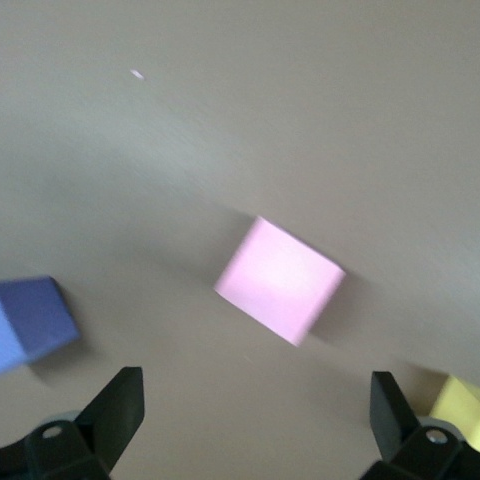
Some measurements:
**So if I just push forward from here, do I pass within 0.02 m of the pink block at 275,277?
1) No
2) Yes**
1

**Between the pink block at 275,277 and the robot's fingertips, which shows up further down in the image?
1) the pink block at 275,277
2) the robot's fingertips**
2

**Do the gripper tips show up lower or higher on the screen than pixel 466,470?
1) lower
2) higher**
2

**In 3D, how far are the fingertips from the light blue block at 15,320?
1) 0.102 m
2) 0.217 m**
2

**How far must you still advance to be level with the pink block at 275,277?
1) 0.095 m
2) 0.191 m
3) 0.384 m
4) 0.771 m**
1

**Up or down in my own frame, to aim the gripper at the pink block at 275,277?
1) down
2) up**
2

